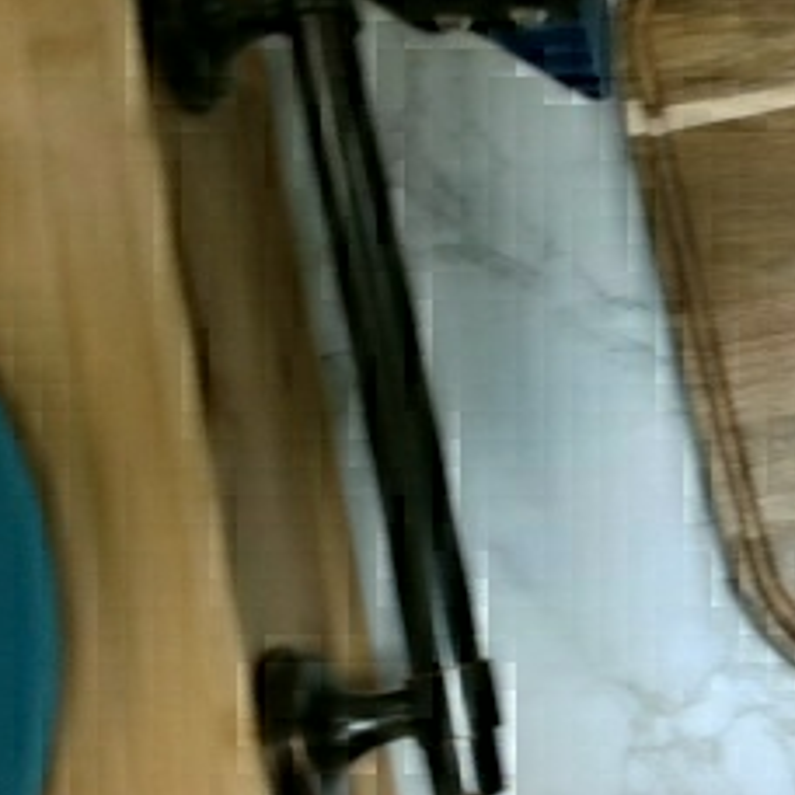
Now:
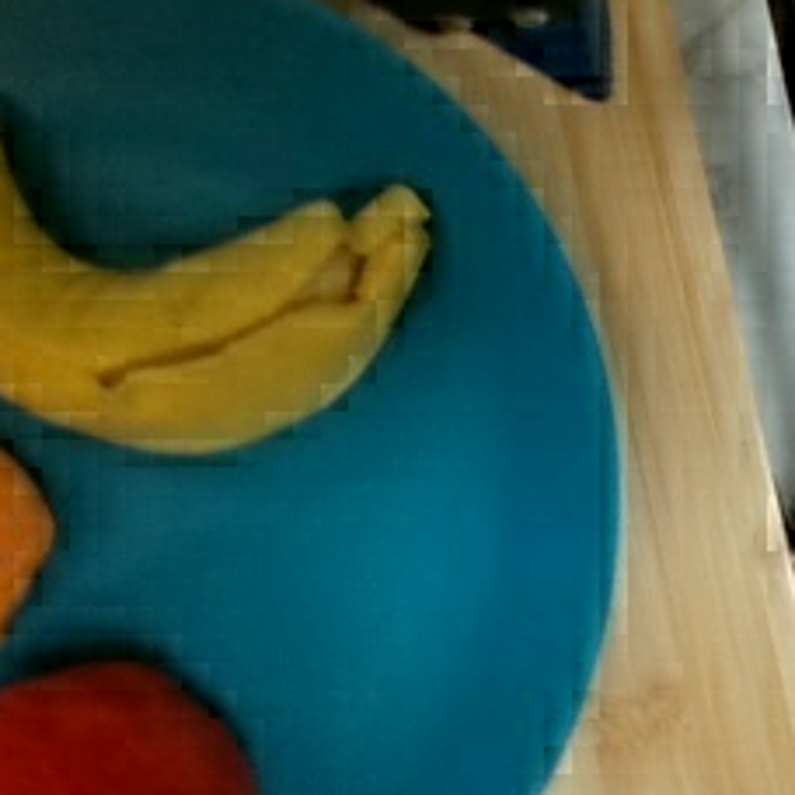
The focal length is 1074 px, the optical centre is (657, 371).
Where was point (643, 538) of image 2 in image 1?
[113, 727]
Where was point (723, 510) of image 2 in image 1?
[192, 698]
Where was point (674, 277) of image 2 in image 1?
[161, 475]
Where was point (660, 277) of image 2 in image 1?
[147, 475]
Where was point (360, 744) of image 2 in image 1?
out of view
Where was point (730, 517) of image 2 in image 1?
[198, 704]
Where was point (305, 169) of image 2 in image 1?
out of view
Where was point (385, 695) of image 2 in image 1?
out of view
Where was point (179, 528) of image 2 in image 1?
out of view
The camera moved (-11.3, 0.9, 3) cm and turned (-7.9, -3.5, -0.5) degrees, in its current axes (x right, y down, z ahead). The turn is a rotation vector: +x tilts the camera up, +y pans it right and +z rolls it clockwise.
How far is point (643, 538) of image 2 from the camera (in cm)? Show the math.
Match in image 1: (113, 727)
Lens distortion: small
Corrected for the turn = (113, 727) rotated by (7.9, 3.5, 0.5) degrees = (208, 557)
Parallax in x = 208 − 643 = -435 px
Pixels from centre = 208 − 657 = -449 px
Depth = (focal length × move right − pixels from centre × move ahead) / parallax = (1074 × (-11.3) − (-449) × 3) / (-435) = (-12136.2 − (-1347)) / (-435) = -10789.2 / (-435) = 24.8 cm
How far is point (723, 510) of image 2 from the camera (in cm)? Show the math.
Match in image 1: (192, 698)
Lens distortion: small
Corrected for the turn = (192, 698) rotated by (7.9, 3.5, 0.5) degrees = (279, 533)
Parallax in x = 279 − 723 = -444 px
Pixels from centre = 279 − 657 = -378 px
Depth = (focal length × move right − pixels from centre × move ahead) / parallax = (1074 × (-11.3) − (-378) × 3) / (-444) = (-12136.2 − (-1134)) / (-444) = -11002.2 / (-444) = 24.8 cm
